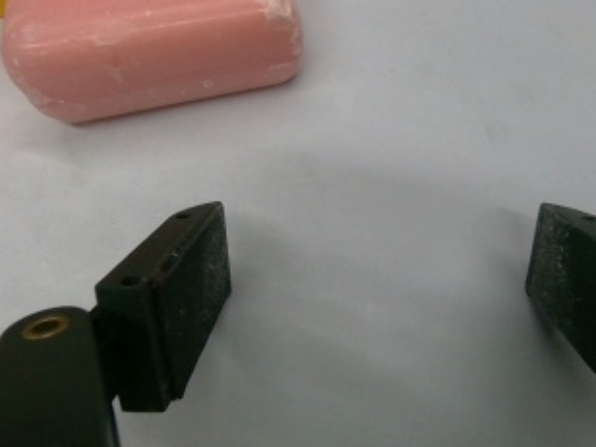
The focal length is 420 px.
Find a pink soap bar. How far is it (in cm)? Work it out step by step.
Position in the image: (120, 47)
Opposite edges: (2, 52), (300, 52)
Size in the image = 300 - 2 = 298 px
Real size ~ 7.4 cm
Depth = focal length * real size / size in the image = 420 * 7.4 / 298 = 10.4 cm
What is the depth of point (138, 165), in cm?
11.9
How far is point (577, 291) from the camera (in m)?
0.076
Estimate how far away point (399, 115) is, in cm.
12.9
